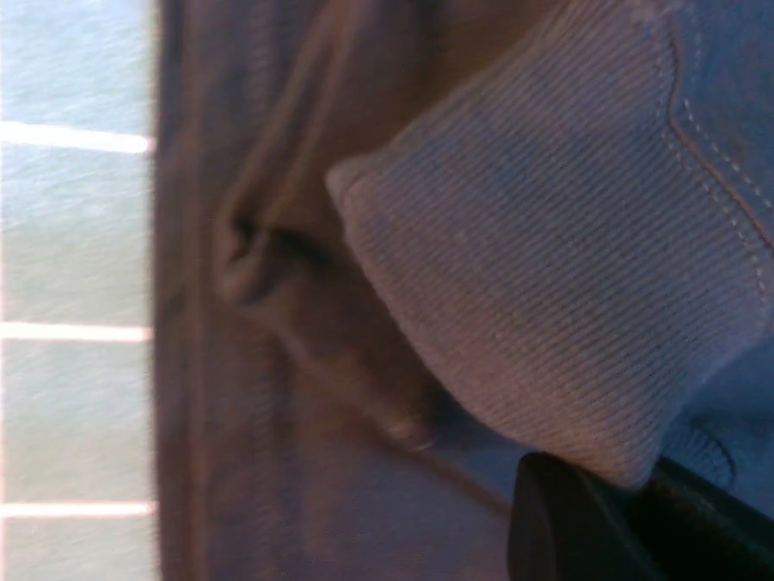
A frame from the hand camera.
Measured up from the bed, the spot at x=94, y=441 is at 0 cm.
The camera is 16 cm above the bed.
